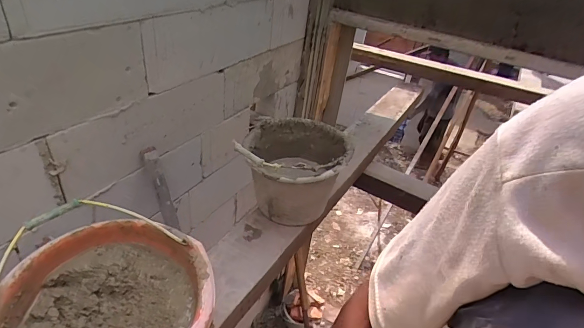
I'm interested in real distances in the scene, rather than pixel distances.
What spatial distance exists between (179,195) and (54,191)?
1.497 ft

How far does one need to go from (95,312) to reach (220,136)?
0.795 metres

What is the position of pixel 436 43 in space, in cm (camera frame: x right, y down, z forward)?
(64.5, -53.7, 158.2)

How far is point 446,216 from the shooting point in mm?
269

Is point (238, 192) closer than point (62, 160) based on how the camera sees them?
No

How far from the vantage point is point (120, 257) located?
1.877 ft

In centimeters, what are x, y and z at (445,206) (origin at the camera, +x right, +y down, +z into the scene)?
(11.9, 3.3, 27.4)

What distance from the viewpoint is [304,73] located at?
164.1 cm

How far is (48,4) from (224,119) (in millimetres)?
657

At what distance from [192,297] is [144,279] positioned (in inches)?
3.35

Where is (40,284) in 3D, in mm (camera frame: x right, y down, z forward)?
(-368, 176, 520)

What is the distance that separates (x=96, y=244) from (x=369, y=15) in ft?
4.552

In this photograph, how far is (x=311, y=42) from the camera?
61.17 inches

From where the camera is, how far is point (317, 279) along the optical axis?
277.3 centimetres

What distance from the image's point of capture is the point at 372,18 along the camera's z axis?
1.548m

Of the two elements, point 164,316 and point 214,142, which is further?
point 214,142

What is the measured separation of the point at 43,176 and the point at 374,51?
1.581 m

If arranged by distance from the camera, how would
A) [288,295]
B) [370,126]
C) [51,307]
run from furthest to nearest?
[288,295] > [370,126] > [51,307]

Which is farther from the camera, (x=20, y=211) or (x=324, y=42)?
(x=324, y=42)

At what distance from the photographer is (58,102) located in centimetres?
73.2

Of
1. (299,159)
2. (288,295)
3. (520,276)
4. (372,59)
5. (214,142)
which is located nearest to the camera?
(520,276)

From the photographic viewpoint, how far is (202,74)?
1.065 meters

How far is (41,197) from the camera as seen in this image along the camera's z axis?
30.50 inches
